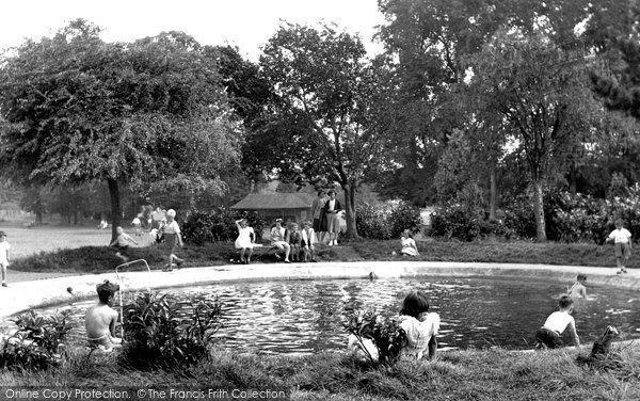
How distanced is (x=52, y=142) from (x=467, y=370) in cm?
1795

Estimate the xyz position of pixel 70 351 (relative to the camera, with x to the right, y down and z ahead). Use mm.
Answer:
(-2733, 1656, 7684)

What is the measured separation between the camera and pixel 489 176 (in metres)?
34.5

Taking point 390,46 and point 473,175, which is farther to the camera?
point 390,46

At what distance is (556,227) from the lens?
28.6 m

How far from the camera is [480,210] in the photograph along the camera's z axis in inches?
1225

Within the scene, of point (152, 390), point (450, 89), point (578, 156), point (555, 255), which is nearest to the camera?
point (152, 390)

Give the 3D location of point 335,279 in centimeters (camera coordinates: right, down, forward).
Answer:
(46, 234, 2062)

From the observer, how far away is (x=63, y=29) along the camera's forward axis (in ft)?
80.7

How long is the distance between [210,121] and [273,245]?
5.04 metres

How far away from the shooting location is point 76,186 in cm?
2477

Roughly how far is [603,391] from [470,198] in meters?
25.7

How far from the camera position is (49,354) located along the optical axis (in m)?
7.23

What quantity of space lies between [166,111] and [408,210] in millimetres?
12062

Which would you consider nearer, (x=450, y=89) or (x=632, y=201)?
(x=632, y=201)

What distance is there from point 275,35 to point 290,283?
15.0m

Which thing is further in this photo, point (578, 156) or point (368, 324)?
point (578, 156)

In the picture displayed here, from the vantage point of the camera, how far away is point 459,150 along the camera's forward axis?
31.4m

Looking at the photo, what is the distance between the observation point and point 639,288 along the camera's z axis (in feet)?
56.3

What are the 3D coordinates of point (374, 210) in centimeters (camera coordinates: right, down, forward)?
(263, 49, 3353)

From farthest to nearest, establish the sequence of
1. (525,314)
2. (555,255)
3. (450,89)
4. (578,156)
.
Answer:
(450,89) → (578,156) → (555,255) → (525,314)

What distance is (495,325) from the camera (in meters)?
12.3

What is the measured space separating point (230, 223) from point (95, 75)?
7914 mm
